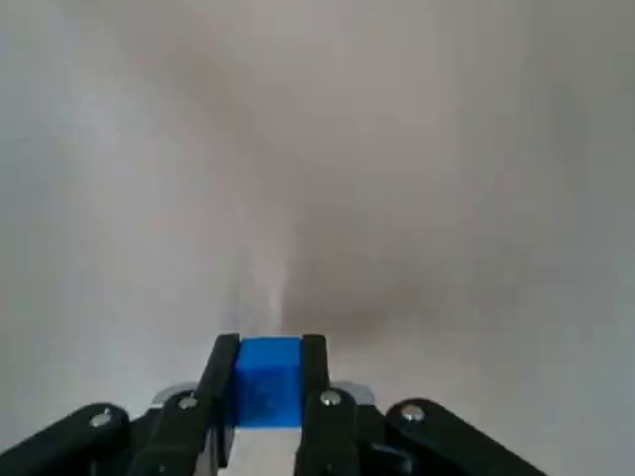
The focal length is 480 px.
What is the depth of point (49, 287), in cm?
19.3
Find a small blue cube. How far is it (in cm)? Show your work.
Position in the image: (270, 360)
Edges: (268, 338), (268, 426)
Apparent size = 426 - 338 = 88 px
True size: about 2.6 cm
Distance = focal length * true size / apparent size = 480 * 2.6 / 88 = 14.2 cm
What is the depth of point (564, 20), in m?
0.194
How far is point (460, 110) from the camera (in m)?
0.191
